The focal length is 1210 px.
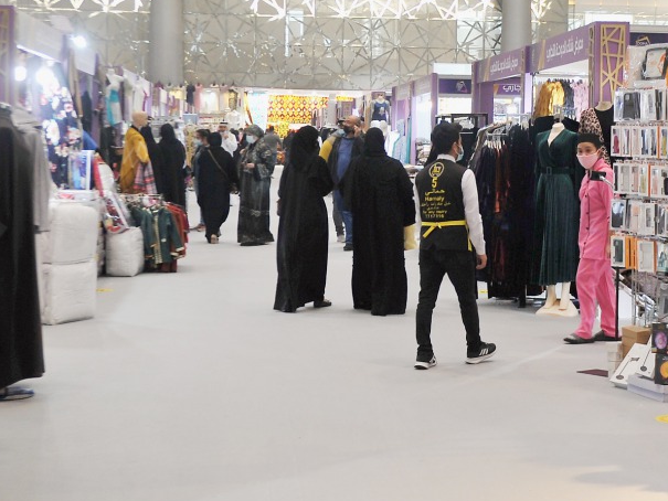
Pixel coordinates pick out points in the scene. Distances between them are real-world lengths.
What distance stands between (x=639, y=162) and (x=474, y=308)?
130 centimetres

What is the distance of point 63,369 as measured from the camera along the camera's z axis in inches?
277

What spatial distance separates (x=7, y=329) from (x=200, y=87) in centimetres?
1949

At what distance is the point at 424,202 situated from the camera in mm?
7094

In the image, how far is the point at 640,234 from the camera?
22.7 feet

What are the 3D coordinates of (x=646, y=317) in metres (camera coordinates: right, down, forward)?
(1.85, 0.39, 7.16)

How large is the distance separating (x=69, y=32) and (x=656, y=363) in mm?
7358

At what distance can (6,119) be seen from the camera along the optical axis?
5.89 meters

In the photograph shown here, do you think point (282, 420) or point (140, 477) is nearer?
point (140, 477)

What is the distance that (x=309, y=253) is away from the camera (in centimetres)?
942

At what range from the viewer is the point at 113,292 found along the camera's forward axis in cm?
1037

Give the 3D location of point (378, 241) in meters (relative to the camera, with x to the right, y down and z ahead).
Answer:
(0.34, -0.07, 9.39)

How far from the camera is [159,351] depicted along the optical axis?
25.1 feet

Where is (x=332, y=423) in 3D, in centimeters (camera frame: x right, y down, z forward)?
(0, 81, 578)

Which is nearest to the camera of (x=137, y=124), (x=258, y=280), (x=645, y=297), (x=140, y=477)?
(x=140, y=477)

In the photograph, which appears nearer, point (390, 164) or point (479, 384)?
point (479, 384)

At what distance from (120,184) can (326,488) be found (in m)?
8.73

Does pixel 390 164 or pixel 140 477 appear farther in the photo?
pixel 390 164

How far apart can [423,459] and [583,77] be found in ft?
36.1

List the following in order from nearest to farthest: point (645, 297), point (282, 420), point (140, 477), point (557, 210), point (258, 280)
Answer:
point (140, 477) < point (282, 420) < point (645, 297) < point (557, 210) < point (258, 280)

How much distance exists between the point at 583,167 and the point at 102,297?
13.7 feet

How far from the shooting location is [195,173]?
1526 cm

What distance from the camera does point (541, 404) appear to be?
6223 millimetres
